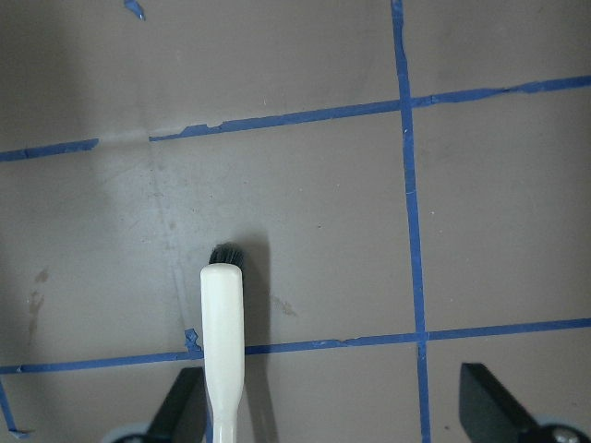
- At which pixel can you see the brush, and how far away, in inches?
- column 223, row 341, 16.0 inches
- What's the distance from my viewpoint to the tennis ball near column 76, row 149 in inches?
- Not in frame
